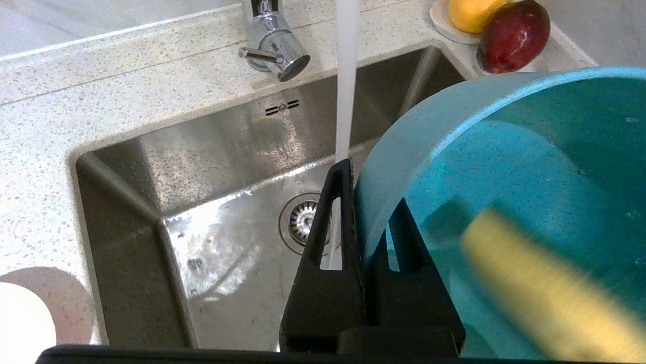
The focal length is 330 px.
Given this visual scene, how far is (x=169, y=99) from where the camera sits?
0.434 m

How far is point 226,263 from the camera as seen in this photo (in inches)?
20.57

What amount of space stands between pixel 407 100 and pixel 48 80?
515 millimetres

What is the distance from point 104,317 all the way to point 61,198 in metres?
0.145

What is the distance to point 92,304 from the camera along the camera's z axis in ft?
0.992

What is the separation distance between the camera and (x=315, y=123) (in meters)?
0.500

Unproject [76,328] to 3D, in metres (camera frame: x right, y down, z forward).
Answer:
(-0.220, 0.126, 0.289)

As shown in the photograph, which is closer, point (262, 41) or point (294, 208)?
point (262, 41)

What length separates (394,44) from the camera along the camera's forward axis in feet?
1.720

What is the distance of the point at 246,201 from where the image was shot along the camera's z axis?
0.565 meters

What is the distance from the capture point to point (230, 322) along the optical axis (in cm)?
48.3

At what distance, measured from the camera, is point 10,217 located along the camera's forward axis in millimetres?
339

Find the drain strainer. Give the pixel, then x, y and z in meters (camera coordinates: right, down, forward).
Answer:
(302,221), at (-0.037, 0.059, 0.564)

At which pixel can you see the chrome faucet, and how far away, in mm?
(272, 40), 393 mm

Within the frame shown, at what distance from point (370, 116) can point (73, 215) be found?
428mm

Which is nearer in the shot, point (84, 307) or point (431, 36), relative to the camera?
point (84, 307)

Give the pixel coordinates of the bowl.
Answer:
(505, 167)

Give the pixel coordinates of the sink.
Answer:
[202,167]

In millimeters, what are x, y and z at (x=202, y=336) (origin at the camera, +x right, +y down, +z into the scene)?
(-176, 215, 471)

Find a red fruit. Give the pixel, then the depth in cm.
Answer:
(509, 36), 43.9 cm

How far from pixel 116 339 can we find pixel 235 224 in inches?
10.23
